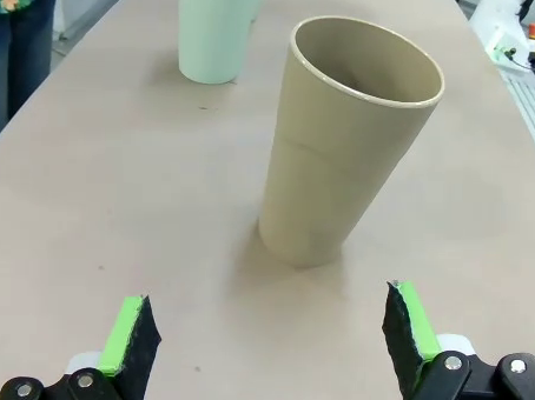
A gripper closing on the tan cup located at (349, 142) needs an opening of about 7.3 cm.
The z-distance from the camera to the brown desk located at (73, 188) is 32.6 cm.
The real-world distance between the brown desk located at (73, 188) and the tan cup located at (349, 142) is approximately 22.6 cm.
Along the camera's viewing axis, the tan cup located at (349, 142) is 20.2 cm out.
